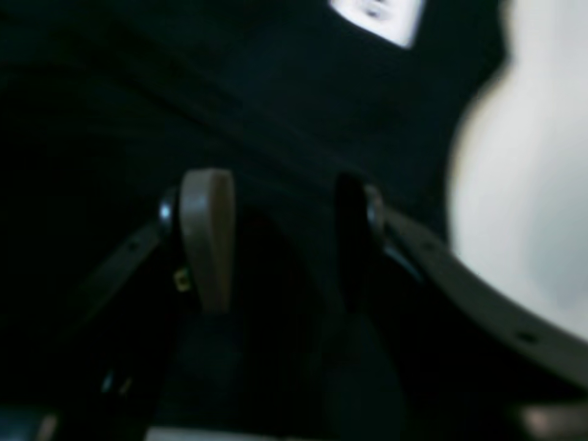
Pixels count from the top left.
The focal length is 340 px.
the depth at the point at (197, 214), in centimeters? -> 8.3 centimeters.
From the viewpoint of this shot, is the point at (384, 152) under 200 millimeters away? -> Yes.
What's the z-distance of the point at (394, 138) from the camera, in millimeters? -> 143 millimeters.
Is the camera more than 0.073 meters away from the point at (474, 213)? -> Yes.
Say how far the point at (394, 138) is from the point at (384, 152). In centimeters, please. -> 0.7 centimeters.
